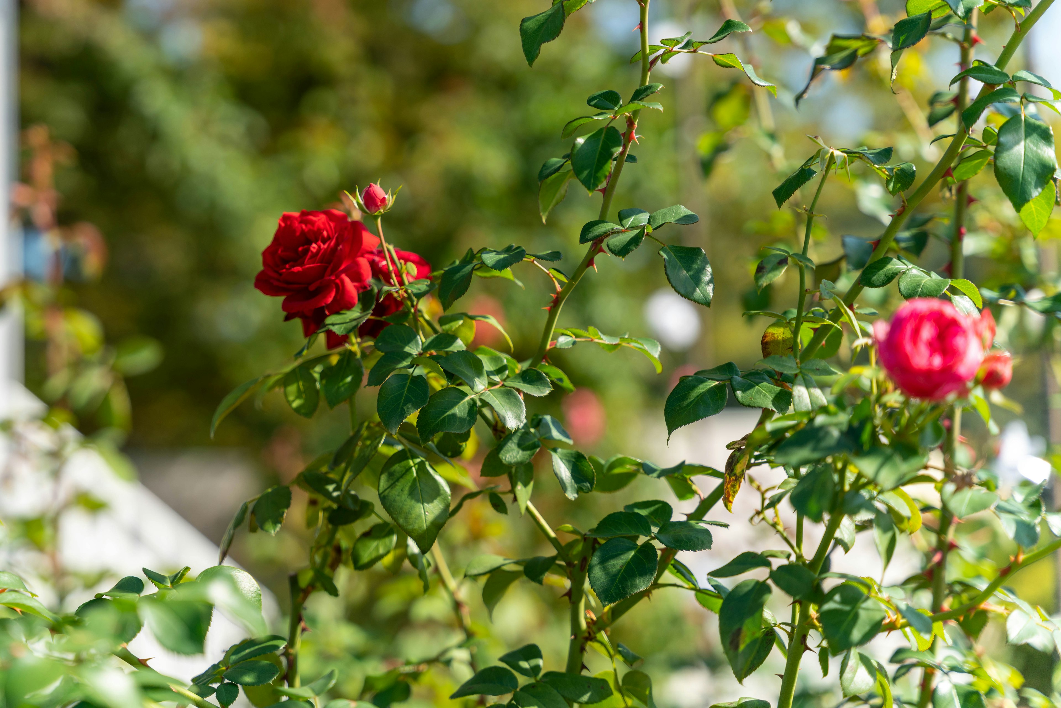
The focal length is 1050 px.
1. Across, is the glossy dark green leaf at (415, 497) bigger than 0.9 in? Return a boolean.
true
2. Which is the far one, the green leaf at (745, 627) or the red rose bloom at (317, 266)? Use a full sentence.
Of the two, the green leaf at (745, 627) and the red rose bloom at (317, 266), the farther is the red rose bloom.
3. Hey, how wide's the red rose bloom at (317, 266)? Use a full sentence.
Width-wise, the red rose bloom at (317, 266) comes in at 3 in.
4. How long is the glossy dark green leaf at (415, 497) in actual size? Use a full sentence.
Physically, the glossy dark green leaf at (415, 497) is about 2 in in length.
